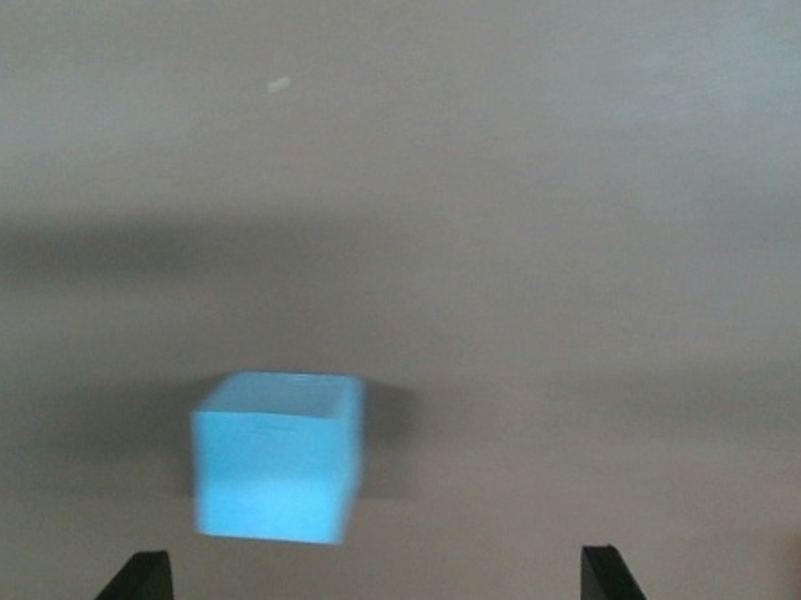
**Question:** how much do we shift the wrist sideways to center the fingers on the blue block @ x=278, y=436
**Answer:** 0.050 m left

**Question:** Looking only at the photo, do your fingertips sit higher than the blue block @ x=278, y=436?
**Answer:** No

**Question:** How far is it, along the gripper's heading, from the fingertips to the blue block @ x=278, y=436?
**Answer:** Around 0.131 m

